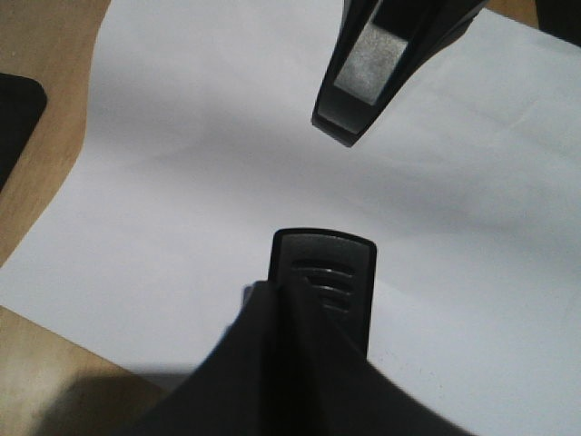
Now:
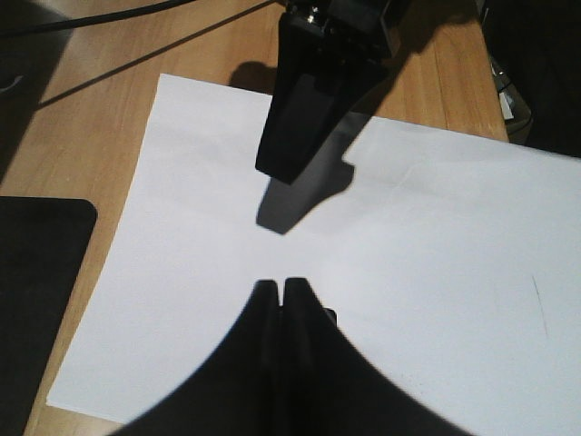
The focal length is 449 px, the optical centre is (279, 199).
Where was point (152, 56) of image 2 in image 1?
out of view
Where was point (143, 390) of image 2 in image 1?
[85, 321]
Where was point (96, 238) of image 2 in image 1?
[43, 130]
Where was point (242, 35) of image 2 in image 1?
out of view
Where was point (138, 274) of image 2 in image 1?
[93, 182]
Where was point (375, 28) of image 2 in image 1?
moved
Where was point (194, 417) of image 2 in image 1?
on the gripper
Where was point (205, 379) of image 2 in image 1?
on the gripper
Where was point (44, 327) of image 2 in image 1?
out of view
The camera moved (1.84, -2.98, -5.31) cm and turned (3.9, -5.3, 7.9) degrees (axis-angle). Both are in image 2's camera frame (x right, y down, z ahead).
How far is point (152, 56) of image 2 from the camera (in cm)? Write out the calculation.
In image 1: out of view, so can't triangulate
Depth by eye ≈ 37.9 cm
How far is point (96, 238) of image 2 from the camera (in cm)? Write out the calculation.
In image 1: (43, 130)
Lens distortion: small
Corrected for the turn = (43, 130) rotated by (-3.9, 5.3, -7.9) degrees = (90, 192)
Parallax in y = 192 - 238 = -46 px
Pixels from centre = 192 - 199 = -7 px
Depth = (focal length × move down - pixels from centre × move ahead) / parallax = (449 × (-2.98) - (-7) × (-5.31)) / (-46) = (-1338.02 - 37.17) / (-46) = -1375.19 / (-46) = 29.9 cm
